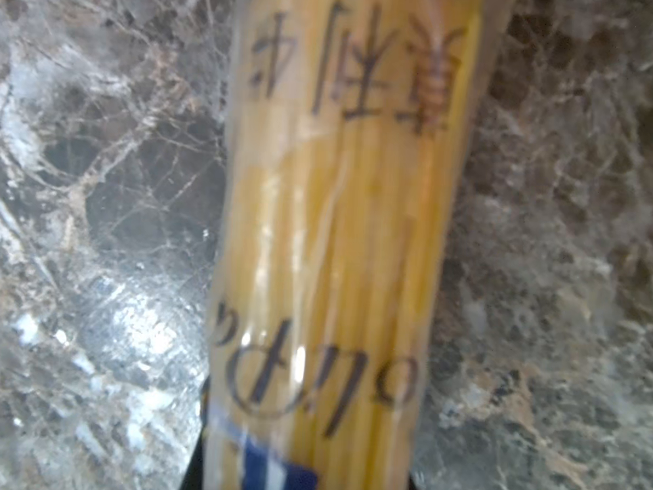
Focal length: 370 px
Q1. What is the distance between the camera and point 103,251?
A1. Maybe 10.5 cm.

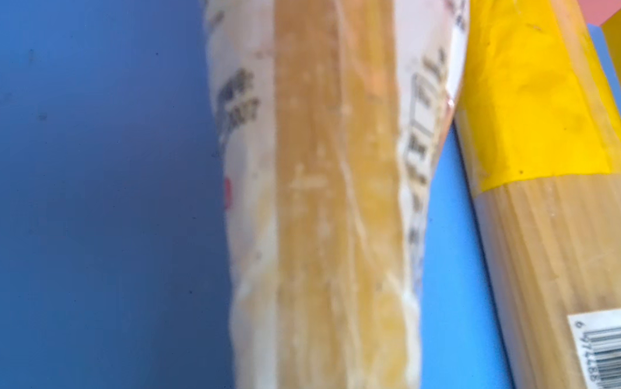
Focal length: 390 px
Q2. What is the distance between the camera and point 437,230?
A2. Maybe 16.0 cm.

